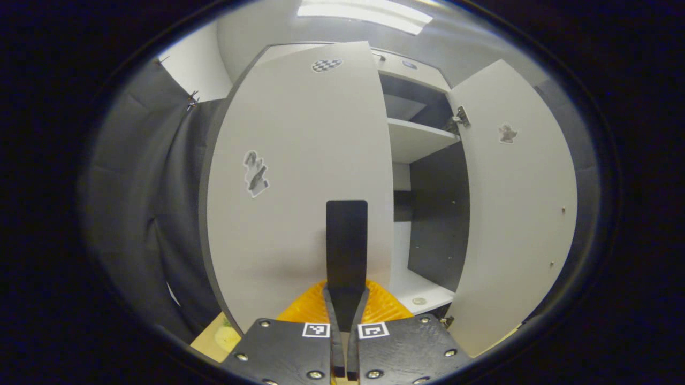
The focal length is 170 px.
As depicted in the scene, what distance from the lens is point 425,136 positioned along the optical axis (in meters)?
0.346

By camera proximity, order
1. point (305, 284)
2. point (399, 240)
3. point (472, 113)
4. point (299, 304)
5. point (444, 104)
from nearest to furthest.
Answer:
point (299, 304) → point (305, 284) → point (472, 113) → point (444, 104) → point (399, 240)

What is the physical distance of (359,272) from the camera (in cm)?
12.7

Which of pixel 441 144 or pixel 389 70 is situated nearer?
pixel 389 70

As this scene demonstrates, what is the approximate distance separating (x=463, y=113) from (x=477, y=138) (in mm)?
86

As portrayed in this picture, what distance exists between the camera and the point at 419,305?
0.319 meters

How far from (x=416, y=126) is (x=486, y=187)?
214mm

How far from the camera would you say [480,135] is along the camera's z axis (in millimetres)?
261

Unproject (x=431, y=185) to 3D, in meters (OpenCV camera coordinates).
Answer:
(0.269, -0.034, 0.465)

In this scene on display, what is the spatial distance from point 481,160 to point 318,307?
40.6cm

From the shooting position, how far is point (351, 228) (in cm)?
13.2

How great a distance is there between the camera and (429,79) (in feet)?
1.042

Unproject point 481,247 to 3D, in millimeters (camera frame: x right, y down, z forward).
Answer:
(302, 127, 263)

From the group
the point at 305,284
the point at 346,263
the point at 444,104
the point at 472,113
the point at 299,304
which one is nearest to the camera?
the point at 299,304

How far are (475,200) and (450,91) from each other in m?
0.343

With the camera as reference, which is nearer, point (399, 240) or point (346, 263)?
point (346, 263)

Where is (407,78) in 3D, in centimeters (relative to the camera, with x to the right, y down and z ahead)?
(16.7, -33.6, 31.3)

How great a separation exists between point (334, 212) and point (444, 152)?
428mm

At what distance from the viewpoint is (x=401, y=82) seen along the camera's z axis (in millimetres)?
335

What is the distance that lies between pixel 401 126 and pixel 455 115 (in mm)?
187

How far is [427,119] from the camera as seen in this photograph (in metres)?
0.441

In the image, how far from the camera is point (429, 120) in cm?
43.4
